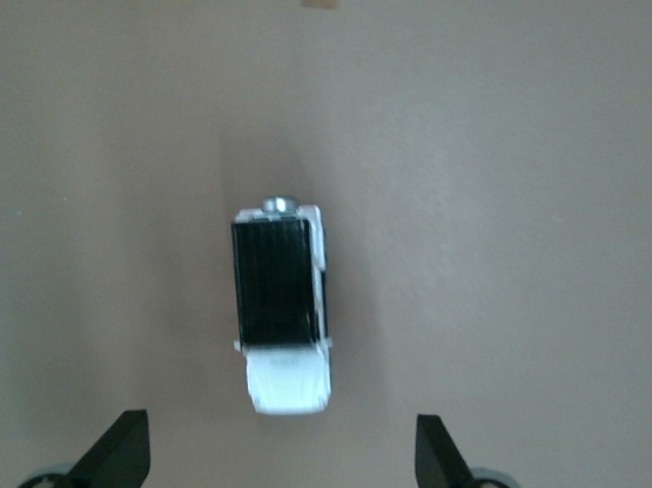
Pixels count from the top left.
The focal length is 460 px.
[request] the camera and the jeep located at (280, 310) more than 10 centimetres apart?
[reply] yes
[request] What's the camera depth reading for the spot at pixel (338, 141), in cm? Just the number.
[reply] 28.4
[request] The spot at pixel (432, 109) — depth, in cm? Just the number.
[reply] 28.1
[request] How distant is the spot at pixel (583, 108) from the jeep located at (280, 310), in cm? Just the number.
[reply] 21.7
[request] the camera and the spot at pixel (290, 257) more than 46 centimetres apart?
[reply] no
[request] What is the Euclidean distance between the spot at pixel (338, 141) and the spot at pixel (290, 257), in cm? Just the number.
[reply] 9.1
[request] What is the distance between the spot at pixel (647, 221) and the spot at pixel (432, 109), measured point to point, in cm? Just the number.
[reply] 14.9
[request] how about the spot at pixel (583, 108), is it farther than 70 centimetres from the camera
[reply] no
